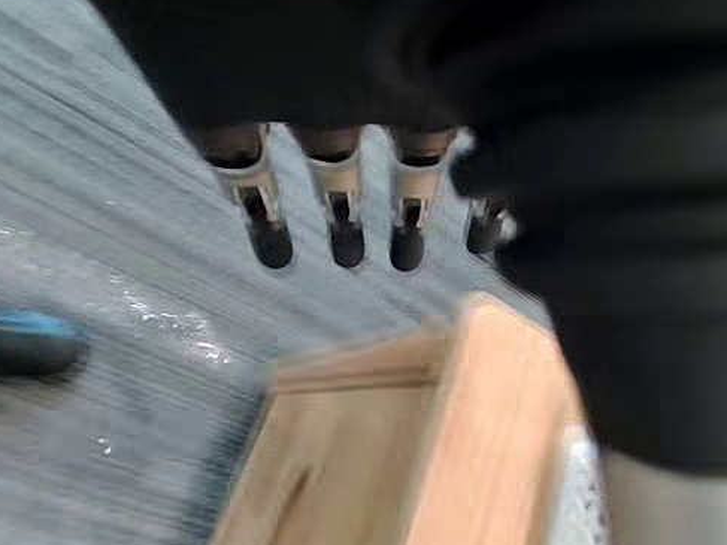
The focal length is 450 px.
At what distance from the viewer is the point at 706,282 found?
50mm

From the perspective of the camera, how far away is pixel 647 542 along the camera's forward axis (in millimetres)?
65

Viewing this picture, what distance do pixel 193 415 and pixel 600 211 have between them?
602mm

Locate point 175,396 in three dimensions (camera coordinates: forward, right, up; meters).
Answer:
(0.570, -0.235, -0.156)

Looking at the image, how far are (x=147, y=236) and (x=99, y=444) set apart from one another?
263mm

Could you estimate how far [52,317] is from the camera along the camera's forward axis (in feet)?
1.771

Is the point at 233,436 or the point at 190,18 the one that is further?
the point at 233,436

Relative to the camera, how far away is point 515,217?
0.061 meters

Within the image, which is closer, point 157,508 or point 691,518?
point 691,518

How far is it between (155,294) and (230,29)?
0.593 m

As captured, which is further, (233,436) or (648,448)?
(233,436)

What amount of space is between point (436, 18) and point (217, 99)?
39mm

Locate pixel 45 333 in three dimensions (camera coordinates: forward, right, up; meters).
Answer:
(0.512, -0.348, -0.069)

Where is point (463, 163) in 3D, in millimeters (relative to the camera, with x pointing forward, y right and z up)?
(64, 14, 15)

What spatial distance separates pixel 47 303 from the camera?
54.2 cm

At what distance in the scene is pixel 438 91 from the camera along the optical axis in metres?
0.061

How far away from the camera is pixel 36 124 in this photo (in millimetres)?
616

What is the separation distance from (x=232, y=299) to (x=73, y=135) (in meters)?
0.293

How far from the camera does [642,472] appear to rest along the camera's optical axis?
0.063 m

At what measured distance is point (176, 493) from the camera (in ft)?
1.764

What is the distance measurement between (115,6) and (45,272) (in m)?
0.596
